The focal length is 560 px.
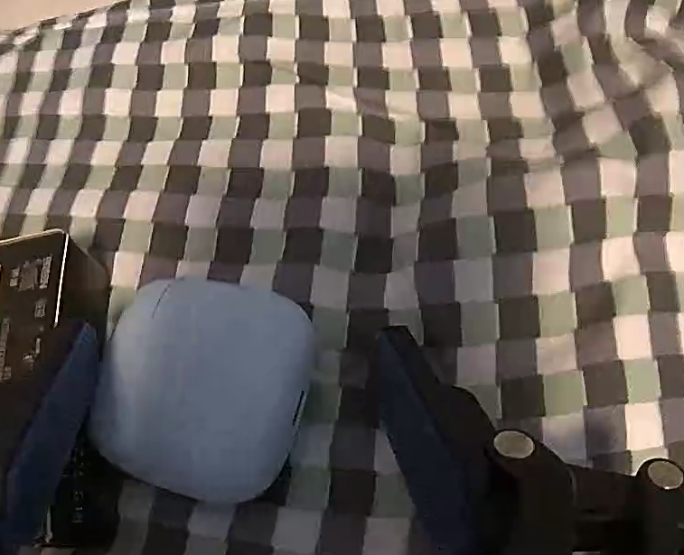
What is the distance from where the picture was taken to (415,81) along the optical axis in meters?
0.159

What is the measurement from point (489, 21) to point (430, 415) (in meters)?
0.127

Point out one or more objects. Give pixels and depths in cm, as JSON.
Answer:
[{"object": "pale blue rounded earbud-style case", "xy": [203, 400], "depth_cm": 10.8}, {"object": "checked bedsheet", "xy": [550, 214], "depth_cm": 12.7}]

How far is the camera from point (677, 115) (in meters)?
0.126

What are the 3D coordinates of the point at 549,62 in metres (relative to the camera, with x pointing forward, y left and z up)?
(0.147, -0.063, 0.059)

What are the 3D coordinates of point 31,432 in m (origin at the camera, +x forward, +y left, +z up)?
(0.074, 0.046, -0.026)

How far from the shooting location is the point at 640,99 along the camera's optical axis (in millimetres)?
130

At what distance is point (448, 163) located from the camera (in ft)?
0.470

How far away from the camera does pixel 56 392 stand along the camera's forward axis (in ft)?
0.285

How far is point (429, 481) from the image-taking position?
0.082m

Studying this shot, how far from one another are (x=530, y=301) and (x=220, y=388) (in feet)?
0.230

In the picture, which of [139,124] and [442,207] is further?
[139,124]

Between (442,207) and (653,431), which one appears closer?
(653,431)

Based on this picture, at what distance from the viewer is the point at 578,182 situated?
128mm

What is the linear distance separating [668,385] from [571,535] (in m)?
0.064

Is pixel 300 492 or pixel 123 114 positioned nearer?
pixel 300 492

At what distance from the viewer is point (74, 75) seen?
0.568ft

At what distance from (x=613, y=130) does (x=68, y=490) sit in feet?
0.505
